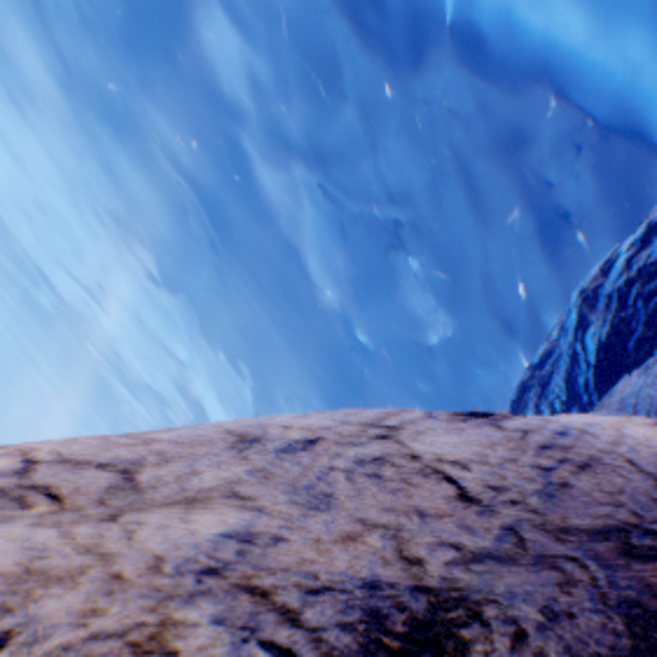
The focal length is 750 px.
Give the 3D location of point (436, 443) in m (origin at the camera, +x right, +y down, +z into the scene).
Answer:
(0.33, 0.36, 2.26)

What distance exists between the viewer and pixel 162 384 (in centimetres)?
2648

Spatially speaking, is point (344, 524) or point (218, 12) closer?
point (344, 524)

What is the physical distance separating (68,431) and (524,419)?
178 ft

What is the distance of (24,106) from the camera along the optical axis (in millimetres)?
19944

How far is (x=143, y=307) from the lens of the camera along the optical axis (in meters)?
22.7

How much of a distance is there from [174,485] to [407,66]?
27.7 ft

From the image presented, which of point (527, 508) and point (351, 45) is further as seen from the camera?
point (351, 45)

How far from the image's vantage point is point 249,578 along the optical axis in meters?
1.56

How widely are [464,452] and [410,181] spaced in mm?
8687

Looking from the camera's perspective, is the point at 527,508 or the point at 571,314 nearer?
the point at 527,508

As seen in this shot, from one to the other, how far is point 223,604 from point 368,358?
12895 mm

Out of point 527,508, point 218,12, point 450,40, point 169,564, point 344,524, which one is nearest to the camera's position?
point 169,564

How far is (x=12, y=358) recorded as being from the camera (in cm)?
5011

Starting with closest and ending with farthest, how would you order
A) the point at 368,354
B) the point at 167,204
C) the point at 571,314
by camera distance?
the point at 571,314 < the point at 368,354 < the point at 167,204

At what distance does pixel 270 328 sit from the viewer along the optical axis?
16.8 metres

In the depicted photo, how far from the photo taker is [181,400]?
85.3 feet

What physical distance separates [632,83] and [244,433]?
6.55 m

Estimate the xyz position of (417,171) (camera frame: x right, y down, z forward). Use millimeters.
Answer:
(1193, -1940, 10389)

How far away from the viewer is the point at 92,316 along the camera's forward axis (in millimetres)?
27858

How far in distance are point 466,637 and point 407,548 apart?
271mm

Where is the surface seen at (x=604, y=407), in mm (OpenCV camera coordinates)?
(1400, 423, 3727)

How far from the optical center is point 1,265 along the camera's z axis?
3402 cm
